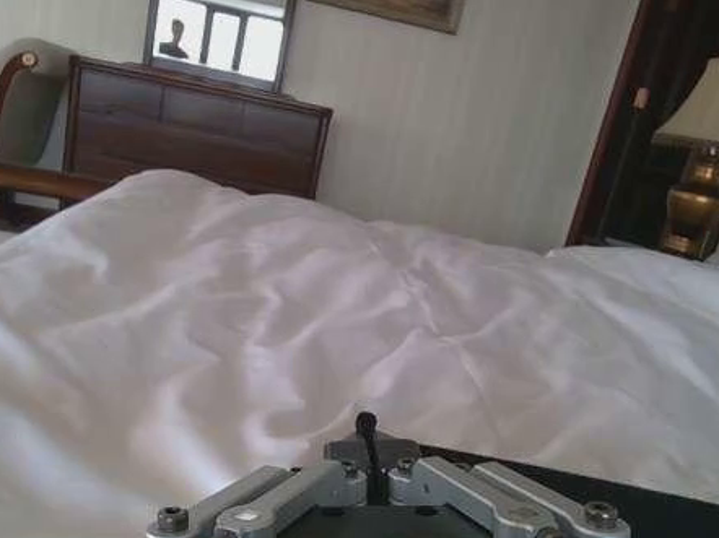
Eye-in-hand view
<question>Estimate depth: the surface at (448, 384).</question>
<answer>0.568 m</answer>
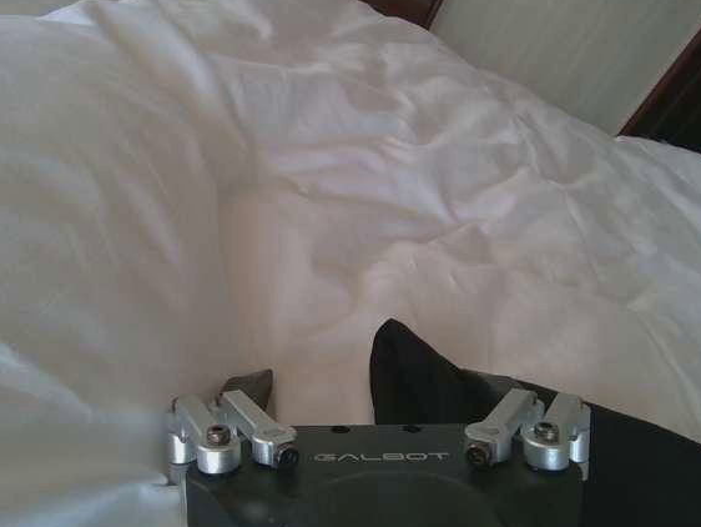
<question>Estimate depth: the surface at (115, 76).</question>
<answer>0.245 m</answer>
